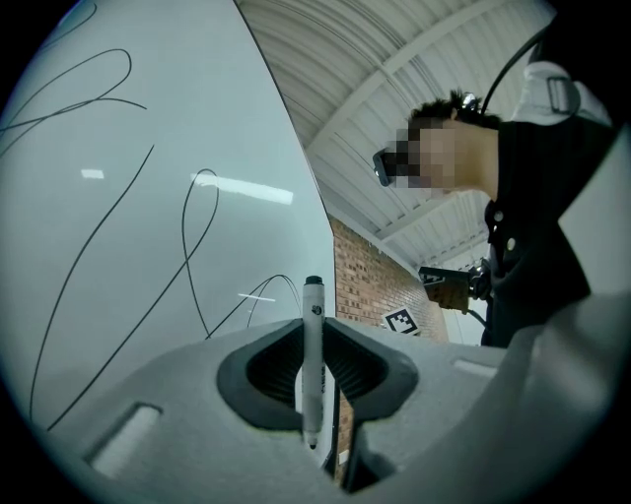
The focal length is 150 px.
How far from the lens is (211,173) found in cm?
10.6

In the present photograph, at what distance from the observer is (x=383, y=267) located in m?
2.041

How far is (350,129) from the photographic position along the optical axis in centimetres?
120.9

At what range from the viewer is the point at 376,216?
2.186 meters

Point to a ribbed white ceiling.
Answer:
(394, 90)

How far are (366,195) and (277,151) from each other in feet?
6.157

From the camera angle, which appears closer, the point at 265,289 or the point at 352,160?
the point at 265,289

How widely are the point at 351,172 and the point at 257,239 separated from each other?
1.779 metres

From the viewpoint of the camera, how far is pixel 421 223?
7.500 feet

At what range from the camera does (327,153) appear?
143.9 centimetres

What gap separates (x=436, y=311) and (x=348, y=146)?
4.905 metres

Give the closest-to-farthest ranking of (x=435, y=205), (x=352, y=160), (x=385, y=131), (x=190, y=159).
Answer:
1. (x=190, y=159)
2. (x=385, y=131)
3. (x=352, y=160)
4. (x=435, y=205)

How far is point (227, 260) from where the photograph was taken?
118mm

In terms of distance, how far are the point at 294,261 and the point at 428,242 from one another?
3.415 metres

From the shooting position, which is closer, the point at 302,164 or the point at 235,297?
the point at 235,297

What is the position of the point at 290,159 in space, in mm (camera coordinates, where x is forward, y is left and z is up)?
(307, 59, 209)

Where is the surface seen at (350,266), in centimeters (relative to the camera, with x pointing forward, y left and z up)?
(148.8, -34.9, -15.5)

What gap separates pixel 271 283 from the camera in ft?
0.592
